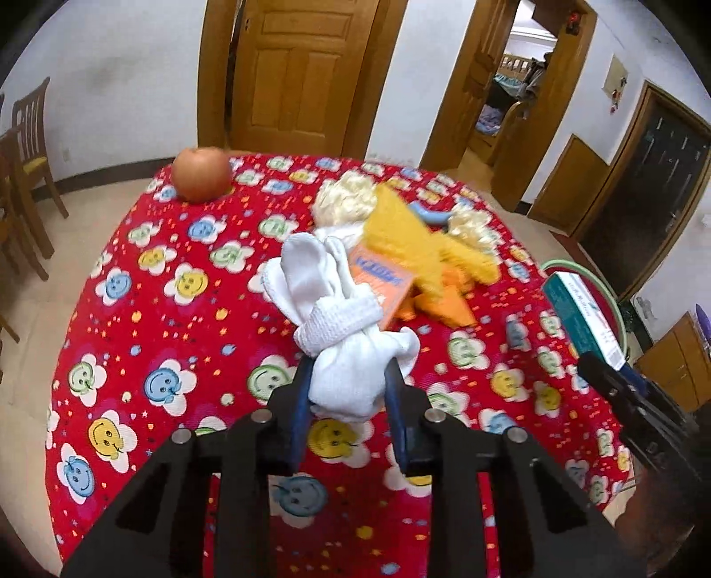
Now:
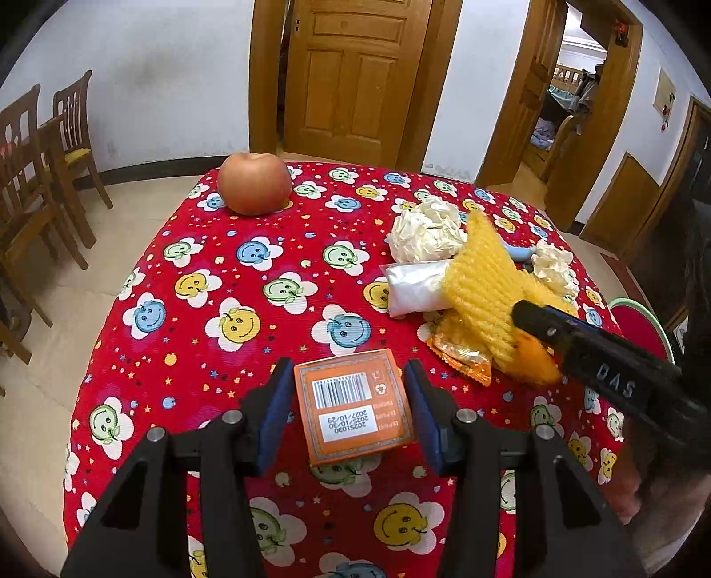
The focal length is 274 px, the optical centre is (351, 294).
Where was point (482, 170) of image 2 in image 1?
[425, 156]
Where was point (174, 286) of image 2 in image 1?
[137, 261]
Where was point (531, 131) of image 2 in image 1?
[476, 118]
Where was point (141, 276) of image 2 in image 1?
[109, 256]
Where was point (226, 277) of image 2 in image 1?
[180, 249]
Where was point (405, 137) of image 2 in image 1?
[349, 129]
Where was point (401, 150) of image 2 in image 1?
[344, 142]
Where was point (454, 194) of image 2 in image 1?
[381, 173]
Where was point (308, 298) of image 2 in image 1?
[245, 260]
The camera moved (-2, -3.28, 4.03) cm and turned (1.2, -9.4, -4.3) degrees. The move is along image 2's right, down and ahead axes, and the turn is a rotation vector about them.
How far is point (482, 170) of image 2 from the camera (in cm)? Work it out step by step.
In image 1: (425, 156)
Lens distortion: too large to triangulate
Depth ≈ 137.0 cm
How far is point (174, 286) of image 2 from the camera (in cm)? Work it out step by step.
In image 1: (137, 261)
Lens distortion: too large to triangulate
Depth ≈ 18.0 cm
